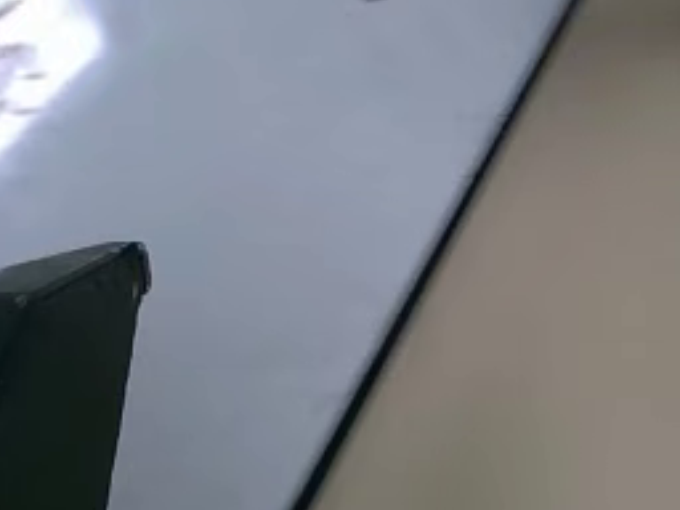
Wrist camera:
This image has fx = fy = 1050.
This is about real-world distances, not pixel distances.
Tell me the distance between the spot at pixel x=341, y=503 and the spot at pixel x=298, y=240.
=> 54 millimeters.
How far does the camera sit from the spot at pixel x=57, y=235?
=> 195 millimeters.
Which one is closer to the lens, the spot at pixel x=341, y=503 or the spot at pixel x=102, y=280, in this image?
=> The spot at pixel x=102, y=280.
